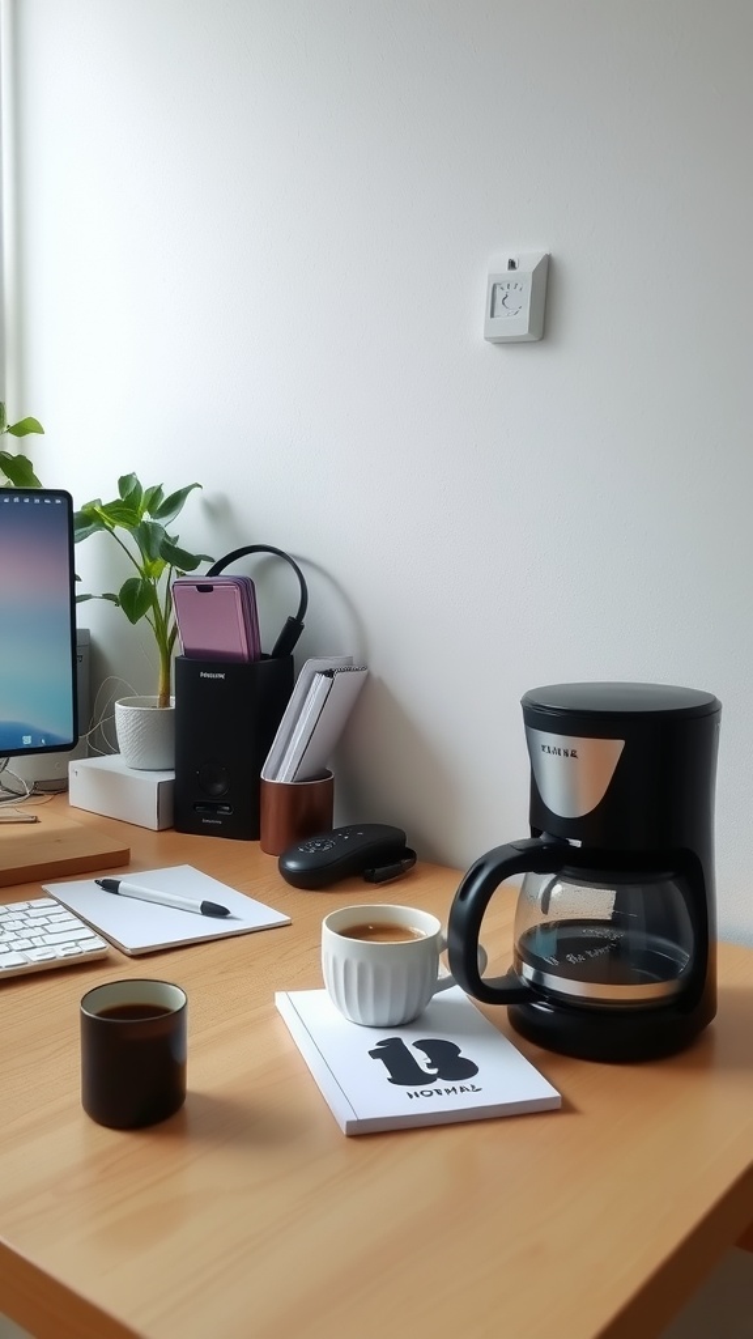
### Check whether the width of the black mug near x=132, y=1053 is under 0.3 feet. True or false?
True

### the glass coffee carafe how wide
0.4 feet

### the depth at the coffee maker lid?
4.1 feet

